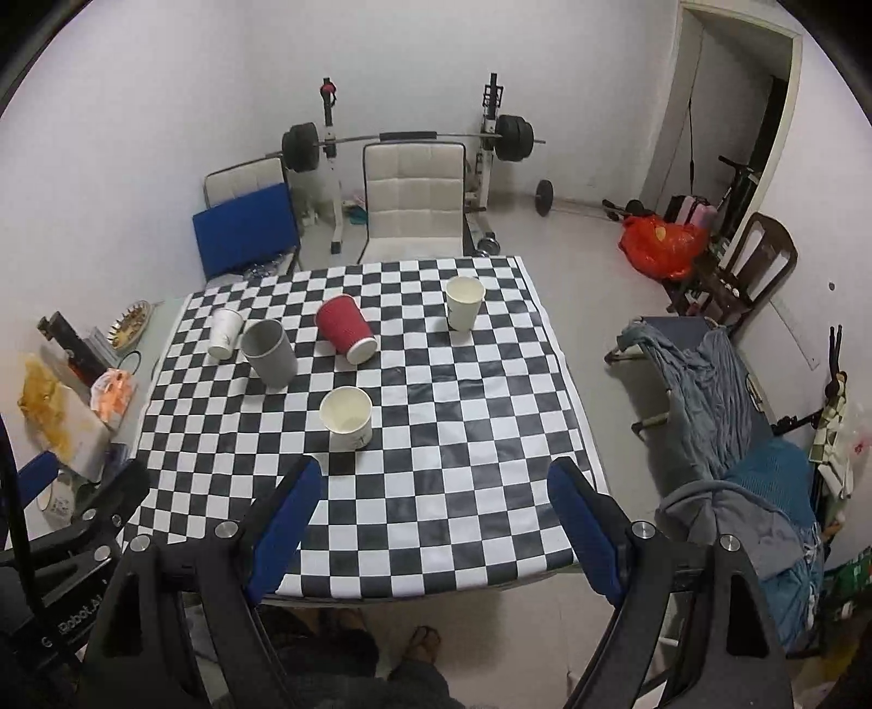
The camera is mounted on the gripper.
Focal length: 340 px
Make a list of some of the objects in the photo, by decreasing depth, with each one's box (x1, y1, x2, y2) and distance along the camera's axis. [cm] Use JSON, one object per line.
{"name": "red plastic bag", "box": [619, 215, 708, 280], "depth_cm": 180.8}
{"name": "barbell", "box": [281, 115, 545, 172], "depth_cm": 166.9}
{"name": "white chair", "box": [359, 141, 465, 262], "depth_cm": 124.1}
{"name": "blue cloth", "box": [193, 183, 299, 279], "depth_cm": 120.4}
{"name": "white chair", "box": [203, 157, 302, 273], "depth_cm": 114.7}
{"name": "gray cloth", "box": [617, 321, 756, 480], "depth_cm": 114.1}
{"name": "white paper cup", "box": [445, 276, 486, 331], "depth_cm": 61.8}
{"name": "white paper cup", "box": [208, 308, 244, 360], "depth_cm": 61.0}
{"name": "red paper cup", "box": [315, 293, 378, 366], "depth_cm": 58.6}
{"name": "gray cup", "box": [241, 320, 298, 388], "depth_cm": 56.8}
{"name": "white paper cup", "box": [319, 386, 372, 451], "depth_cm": 47.9}

